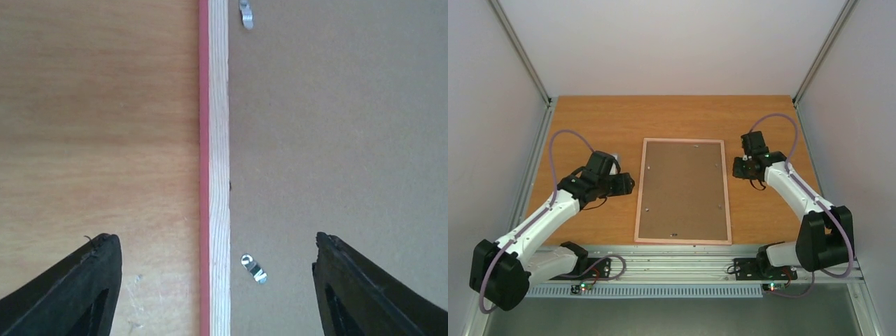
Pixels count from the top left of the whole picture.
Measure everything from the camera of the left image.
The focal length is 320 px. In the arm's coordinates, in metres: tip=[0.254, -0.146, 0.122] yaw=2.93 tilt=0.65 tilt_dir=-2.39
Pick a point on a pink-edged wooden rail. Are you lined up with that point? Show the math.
Pink-edged wooden rail: at (218, 110)
Spot straight below the gripper: (146, 203)
Offset right in the image ≈ 0.043 m
Offset up in the image ≈ 0.060 m
Image right, in the arm's axes = (cos(yaw), sin(yaw)) = (cos(2.93), sin(2.93)) = (-0.978, 0.210)
Image up, in the arm's axes = (-sin(yaw), cos(yaw)) = (-0.210, -0.978)
Move = offset right * image right + offset up * image up = 0.043 * (-0.978, 0.210) + 0.060 * (-0.210, -0.978) = (-0.055, -0.050) m
Goal = tip + move = (0.254, -0.146) + (-0.055, -0.050) = (0.199, -0.196) m
Distance to move = sqrt((-0.055)^2 + (-0.050)^2) = 0.074 m
Lined up (within 0.02 m)? 0.074 >= 0.02, so no
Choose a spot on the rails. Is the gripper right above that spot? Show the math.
Rails: at (246, 14)
Spot straight below the gripper: (146, 203)
Offset right in the image ≈ 0.066 m
Offset up in the image ≈ 0.133 m
Image right, in the arm's axes = (cos(yaw), sin(yaw)) = (cos(2.93), sin(2.93)) = (-0.978, 0.210)
Image up, in the arm's axes = (-sin(yaw), cos(yaw)) = (-0.210, -0.978)
Move = offset right * image right + offset up * image up = 0.066 * (-0.978, 0.210) + 0.133 * (-0.210, -0.978) = (-0.092, -0.116) m
Goal = tip + move = (0.254, -0.146) + (-0.092, -0.116) = (0.162, -0.262) m
Distance to move = sqrt((-0.092)^2 + (-0.116)^2) = 0.148 m
Lined up (within 0.02 m)? 0.148 >= 0.02, so no
